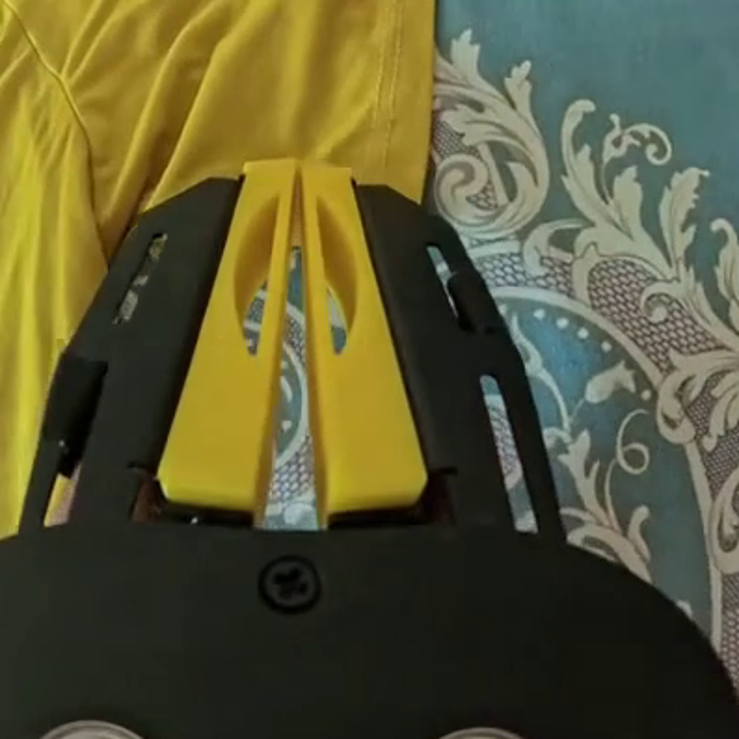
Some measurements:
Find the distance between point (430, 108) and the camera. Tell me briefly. Depth: 8.8 inches.
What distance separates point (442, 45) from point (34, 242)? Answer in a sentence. It comes to 9.4 inches.
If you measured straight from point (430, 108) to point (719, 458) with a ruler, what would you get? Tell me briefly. About 8.0 inches, straight-line.
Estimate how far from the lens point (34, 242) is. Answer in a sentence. It's about 9.1 inches away.
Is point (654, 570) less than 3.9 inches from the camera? no
